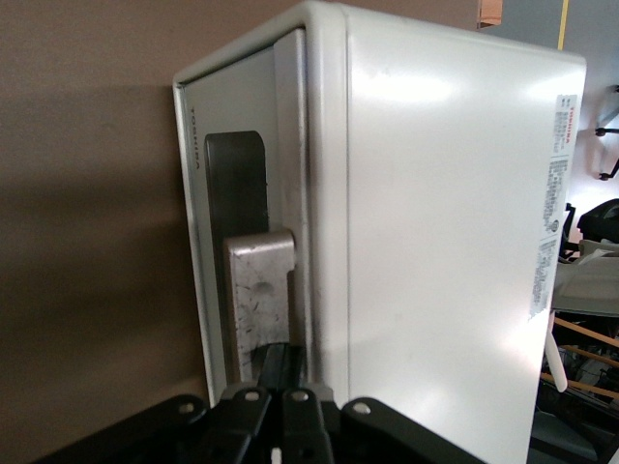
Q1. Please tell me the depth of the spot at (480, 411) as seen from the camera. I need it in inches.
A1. About 9.1 inches from the camera.

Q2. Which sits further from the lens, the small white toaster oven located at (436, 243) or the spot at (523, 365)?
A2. Farther: the spot at (523, 365)

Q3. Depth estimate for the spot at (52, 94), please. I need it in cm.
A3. Its depth is about 24.6 centimetres.

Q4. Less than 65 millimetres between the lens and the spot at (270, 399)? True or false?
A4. False.

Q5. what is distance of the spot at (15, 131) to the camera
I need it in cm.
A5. Estimated at 23.9 centimetres.

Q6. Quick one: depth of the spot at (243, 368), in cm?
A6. 14.9 centimetres from the camera.

